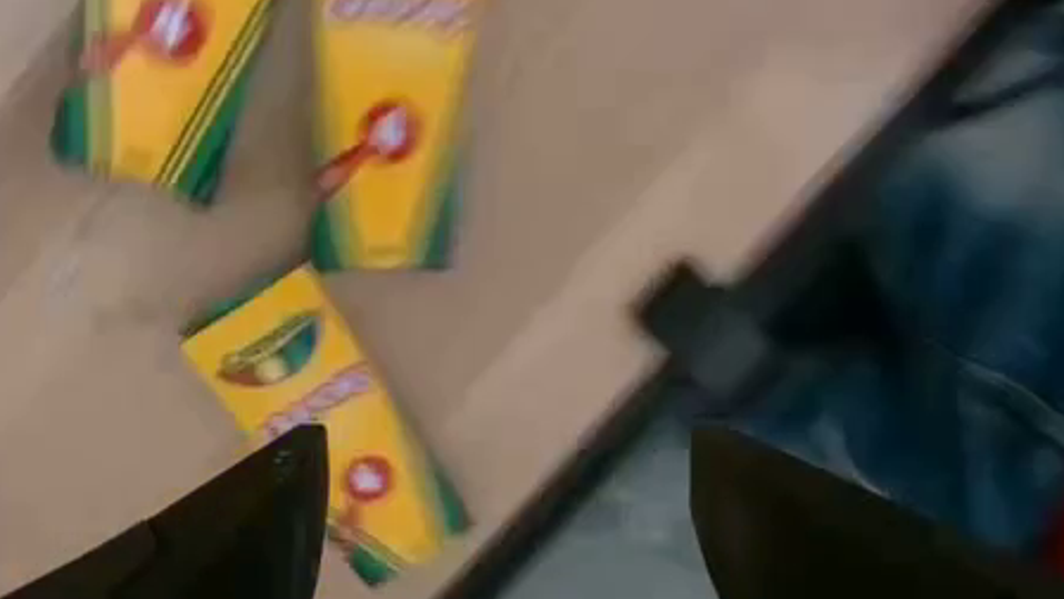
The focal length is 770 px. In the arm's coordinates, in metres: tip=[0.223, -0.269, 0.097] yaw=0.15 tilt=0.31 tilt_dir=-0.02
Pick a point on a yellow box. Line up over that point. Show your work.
Yellow box: at (274, 352)
Going straight down, the gripper lands at: (370, 265)
Offset right in the image ≈ -0.024 m
Offset up in the image ≈ -0.020 m
Image right, in the arm's axes = (cos(yaw), sin(yaw)) = (cos(0.15), sin(0.15)) = (0.989, 0.149)
Image up, in the arm's axes = (-sin(yaw), cos(yaw)) = (-0.149, 0.989)
Move = offset right * image right + offset up * image up = -0.024 * (0.989, 0.149) + (-0.020) * (-0.149, 0.989) = (-0.021, -0.023) m
Goal = tip + move = (0.223, -0.269) + (-0.021, -0.023) = (0.202, -0.292) m
Distance to move = sqrt((-0.021)^2 + (-0.023)^2) = 0.031 m
Lined up before moving (within 0.02 m)? 0.031 >= 0.02, so no
